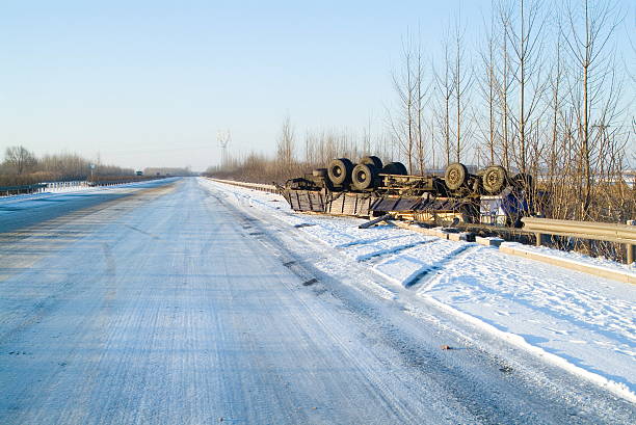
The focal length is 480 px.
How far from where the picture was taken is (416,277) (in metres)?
7.83

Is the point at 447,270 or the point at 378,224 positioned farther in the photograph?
the point at 378,224

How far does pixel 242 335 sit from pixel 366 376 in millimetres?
1597

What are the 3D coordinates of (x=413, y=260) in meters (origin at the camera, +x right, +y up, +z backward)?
(1.84, -0.92, -9.22)

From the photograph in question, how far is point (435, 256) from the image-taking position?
9.63 metres

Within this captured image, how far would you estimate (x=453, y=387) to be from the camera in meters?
3.84

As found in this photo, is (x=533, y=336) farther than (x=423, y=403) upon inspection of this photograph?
Yes

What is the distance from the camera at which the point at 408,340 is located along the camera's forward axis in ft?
16.2

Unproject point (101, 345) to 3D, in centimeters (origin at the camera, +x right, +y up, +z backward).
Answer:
(-215, -132, -475)

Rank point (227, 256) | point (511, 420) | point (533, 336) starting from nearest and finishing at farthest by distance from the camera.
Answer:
point (511, 420) → point (533, 336) → point (227, 256)

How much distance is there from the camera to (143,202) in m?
31.1

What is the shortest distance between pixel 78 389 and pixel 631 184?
12675 mm

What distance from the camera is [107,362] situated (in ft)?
14.2

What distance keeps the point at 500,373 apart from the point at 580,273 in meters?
4.51

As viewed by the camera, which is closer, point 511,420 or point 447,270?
point 511,420

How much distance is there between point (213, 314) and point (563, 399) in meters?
3.84

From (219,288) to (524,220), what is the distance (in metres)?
6.91

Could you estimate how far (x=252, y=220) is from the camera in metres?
18.5

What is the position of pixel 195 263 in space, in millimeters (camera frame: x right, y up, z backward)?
(-2371, -989, -9273)

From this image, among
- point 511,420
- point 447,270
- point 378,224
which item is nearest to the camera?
point 511,420

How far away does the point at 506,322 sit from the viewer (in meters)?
5.36

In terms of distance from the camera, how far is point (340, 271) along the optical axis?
850cm

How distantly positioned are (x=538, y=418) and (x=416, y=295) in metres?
3.43
